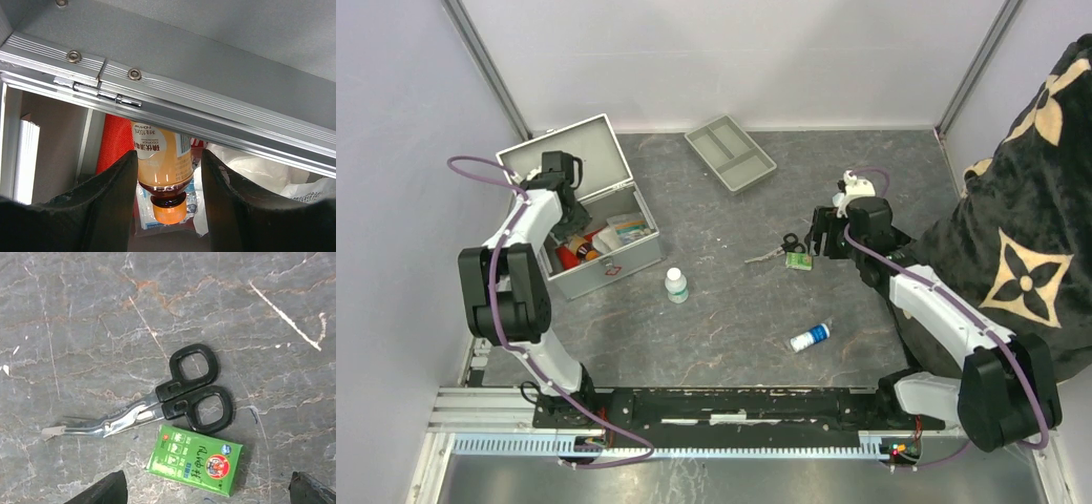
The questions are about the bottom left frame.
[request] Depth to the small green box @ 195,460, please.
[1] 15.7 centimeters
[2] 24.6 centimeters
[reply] [2]
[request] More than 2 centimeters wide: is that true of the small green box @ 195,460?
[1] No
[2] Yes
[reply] [2]
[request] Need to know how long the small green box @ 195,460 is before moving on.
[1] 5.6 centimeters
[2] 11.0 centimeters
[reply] [1]
